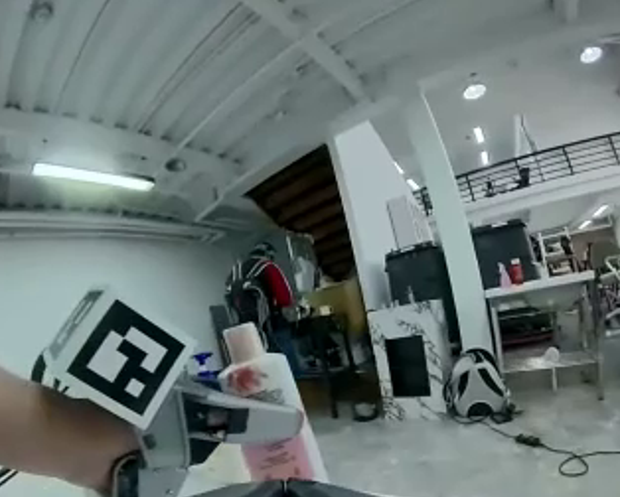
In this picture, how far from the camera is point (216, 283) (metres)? 4.60
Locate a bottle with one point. (283, 460)
